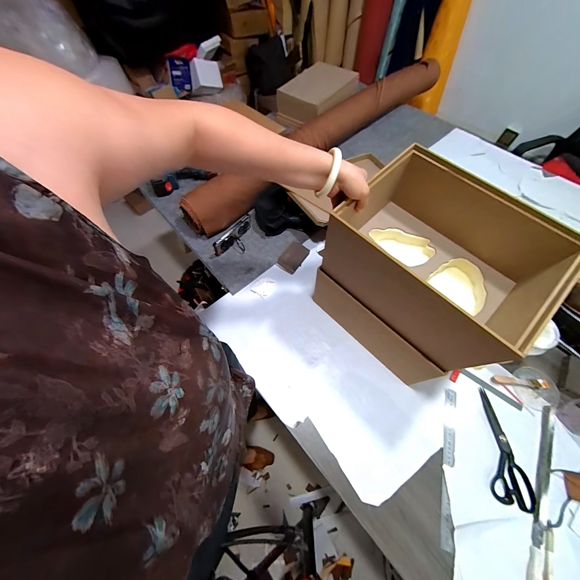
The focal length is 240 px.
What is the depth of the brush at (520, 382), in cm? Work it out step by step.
Opposite edges: (491, 381), (549, 385)
Actual size parallel to the image plane ≈ 15.2 cm
Size in pixels = √((549 - 491)² + (385 - 381)²) = 58 px
Distance = focal length × actual size / size in pixels = 240 × 15.2 / 58 = 62.9 cm
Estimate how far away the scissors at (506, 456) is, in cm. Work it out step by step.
Opposite edges: (478, 389), (535, 504)
Actual size parallel to the image plane ≈ 30.4 cm
Size in pixels = √((535 - 478)² + (504 - 389)²) = 128 px
Distance = focal length × actual size / size in pixels = 240 × 30.4 / 128 = 57.0 cm
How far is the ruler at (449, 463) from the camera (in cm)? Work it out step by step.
Opposite edges: (450, 387), (447, 552)
Actual size parallel to the image plane ≈ 38.7 cm
Size in pixels = √((450 - 447)² + (552 - 387)²) = 165 px
Distance = focal length × actual size / size in pixels = 240 × 38.7 / 165 = 56.3 cm
